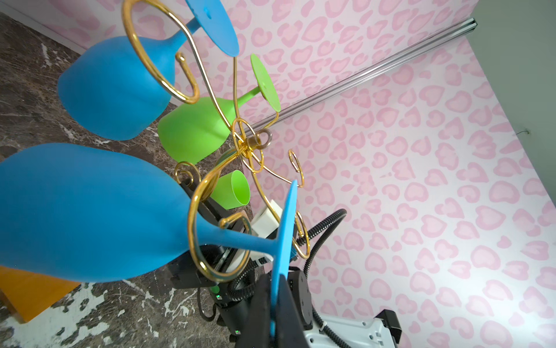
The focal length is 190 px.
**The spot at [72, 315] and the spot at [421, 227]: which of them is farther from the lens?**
the spot at [421, 227]

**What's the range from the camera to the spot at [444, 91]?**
approximately 0.693 m

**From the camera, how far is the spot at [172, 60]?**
approximately 0.191 m

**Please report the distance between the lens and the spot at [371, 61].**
approximately 0.737 m

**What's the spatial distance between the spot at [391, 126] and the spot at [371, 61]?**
approximately 0.240 m

